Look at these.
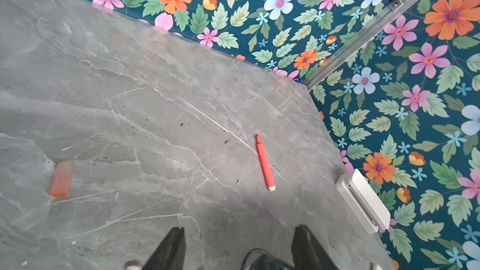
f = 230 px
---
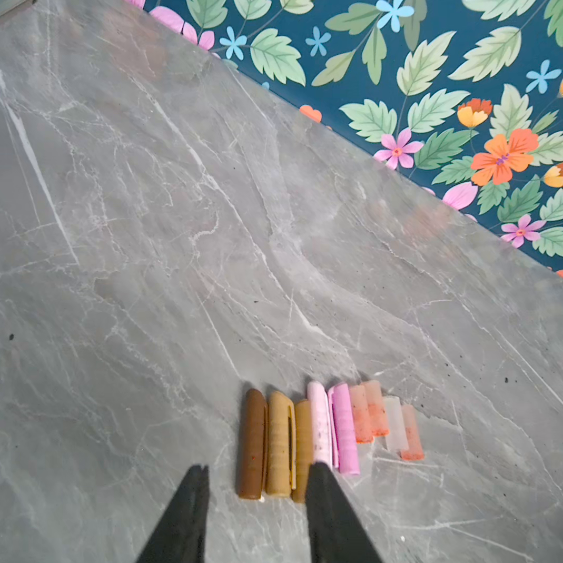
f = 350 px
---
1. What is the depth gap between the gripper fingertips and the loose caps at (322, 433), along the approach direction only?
roughly 10.6 cm
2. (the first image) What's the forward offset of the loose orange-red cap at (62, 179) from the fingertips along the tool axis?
roughly 14.6 cm
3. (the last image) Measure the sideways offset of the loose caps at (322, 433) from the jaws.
4.3 cm right
